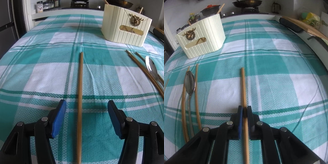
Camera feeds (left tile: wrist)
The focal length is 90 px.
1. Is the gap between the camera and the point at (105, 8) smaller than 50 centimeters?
yes
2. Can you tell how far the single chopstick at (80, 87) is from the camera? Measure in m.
The single chopstick at (80, 87) sits 0.145 meters from the camera.
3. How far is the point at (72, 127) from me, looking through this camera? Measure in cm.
The point at (72, 127) lies at roughly 10.5 centimeters from the camera.
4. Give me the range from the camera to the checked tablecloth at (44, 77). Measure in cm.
The checked tablecloth at (44, 77) has a depth from the camera of 15.6 centimeters.
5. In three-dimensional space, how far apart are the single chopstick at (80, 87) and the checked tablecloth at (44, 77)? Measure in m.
The distance separating the single chopstick at (80, 87) and the checked tablecloth at (44, 77) is roughly 0.072 meters.
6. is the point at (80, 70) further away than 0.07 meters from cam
yes
